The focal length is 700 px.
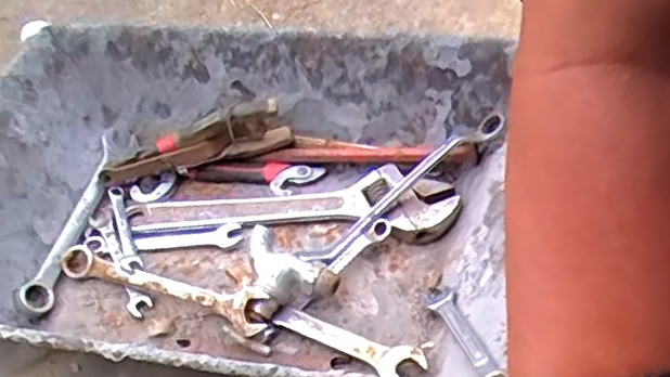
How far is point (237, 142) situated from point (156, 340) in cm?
18.3

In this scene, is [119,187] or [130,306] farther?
[119,187]

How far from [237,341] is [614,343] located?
0.329m

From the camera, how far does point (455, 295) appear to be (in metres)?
0.523

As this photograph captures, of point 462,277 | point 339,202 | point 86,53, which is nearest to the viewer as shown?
point 462,277

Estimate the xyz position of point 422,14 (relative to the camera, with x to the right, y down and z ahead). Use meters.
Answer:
(0.099, -0.197, 0.789)

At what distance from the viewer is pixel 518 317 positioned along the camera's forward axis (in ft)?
0.860

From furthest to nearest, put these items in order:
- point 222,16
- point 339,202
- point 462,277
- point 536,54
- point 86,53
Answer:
point 222,16
point 86,53
point 339,202
point 462,277
point 536,54

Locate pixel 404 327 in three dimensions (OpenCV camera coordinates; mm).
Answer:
(52, 104, 523)

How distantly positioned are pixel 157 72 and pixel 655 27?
0.507 metres

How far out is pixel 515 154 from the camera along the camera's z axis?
256 millimetres

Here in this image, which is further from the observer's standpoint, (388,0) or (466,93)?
(388,0)

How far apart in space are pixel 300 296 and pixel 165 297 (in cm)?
11.2

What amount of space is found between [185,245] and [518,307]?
37.6 centimetres

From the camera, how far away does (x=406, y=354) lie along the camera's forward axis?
49.4 centimetres

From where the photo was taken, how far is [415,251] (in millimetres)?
565

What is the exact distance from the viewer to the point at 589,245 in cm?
23.2

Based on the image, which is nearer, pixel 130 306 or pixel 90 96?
pixel 130 306

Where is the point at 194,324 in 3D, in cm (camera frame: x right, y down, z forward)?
(-11.0, 10.6, 54.5)

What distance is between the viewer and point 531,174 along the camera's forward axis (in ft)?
0.810

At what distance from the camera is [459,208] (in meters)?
0.567

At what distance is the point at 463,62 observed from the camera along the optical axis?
0.567 meters

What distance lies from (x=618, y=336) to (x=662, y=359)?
0.050ft
